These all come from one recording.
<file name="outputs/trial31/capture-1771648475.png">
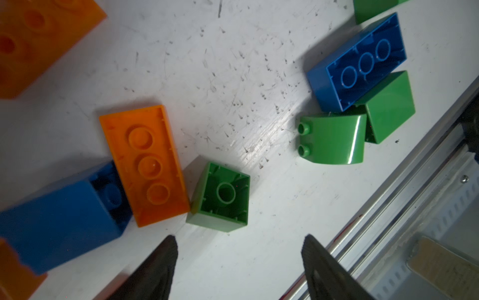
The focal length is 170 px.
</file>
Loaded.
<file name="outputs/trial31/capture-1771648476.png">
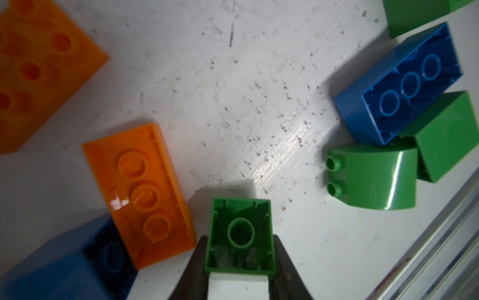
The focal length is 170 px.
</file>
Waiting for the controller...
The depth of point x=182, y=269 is 10 centimetres.
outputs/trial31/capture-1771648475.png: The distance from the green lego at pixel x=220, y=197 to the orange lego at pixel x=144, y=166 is 5 centimetres.
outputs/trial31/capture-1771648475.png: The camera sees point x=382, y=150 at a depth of 16 centimetres.
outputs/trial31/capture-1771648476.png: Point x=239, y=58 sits 9 centimetres from the camera.
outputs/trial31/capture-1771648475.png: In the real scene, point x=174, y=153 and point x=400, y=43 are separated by 17 centimetres, point to point.
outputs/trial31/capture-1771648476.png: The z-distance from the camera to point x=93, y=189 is 9 centimetres.
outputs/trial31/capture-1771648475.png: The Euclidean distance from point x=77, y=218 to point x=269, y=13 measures 15 centimetres.
